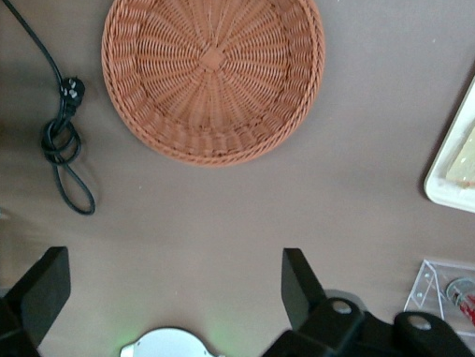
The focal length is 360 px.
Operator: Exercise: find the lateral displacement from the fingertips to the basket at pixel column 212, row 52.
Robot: right 2.4 cm
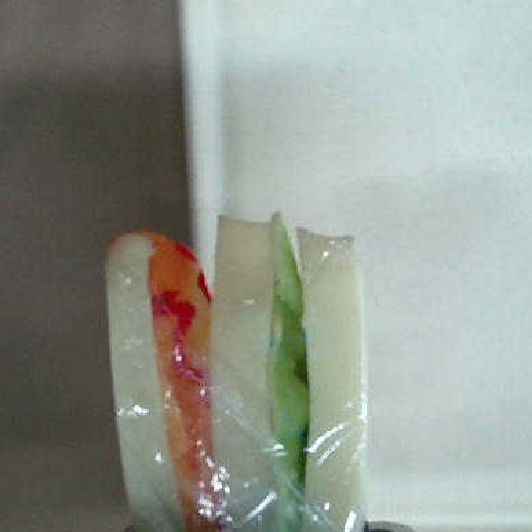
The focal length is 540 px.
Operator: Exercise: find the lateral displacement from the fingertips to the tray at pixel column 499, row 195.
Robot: right 7.9 cm
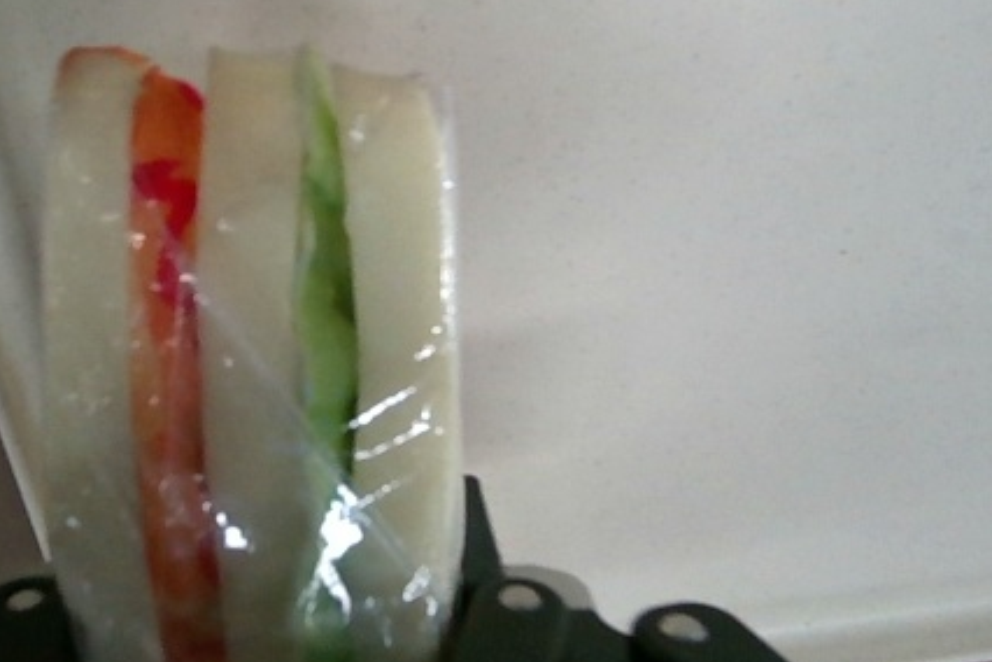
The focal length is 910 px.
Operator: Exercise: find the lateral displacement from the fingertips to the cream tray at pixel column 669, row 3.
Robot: right 6.3 cm
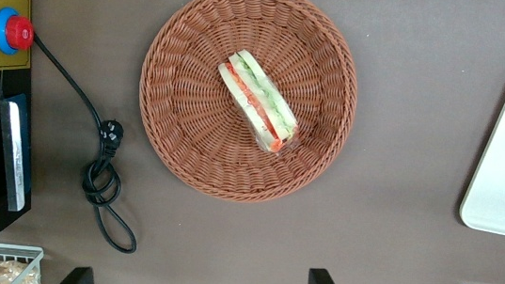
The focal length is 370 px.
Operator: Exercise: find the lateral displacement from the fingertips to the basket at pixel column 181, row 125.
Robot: left 5.9 cm
